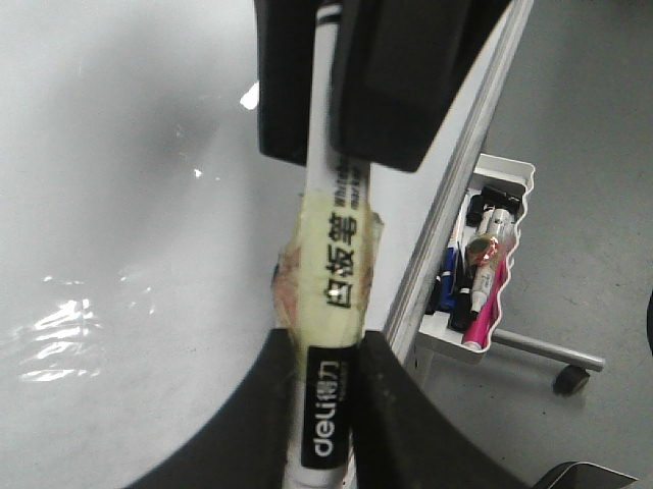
What's the depth to the caster wheel at x=571, y=380? Reply in plain English.
Looks like 41.0 inches.
What's the depth to the marker at x=332, y=256? Reply in plain English.
Looks like 4.3 inches.
What's the depth to the surface at x=39, y=218? Reply in plain English.
Looks like 6.9 inches.
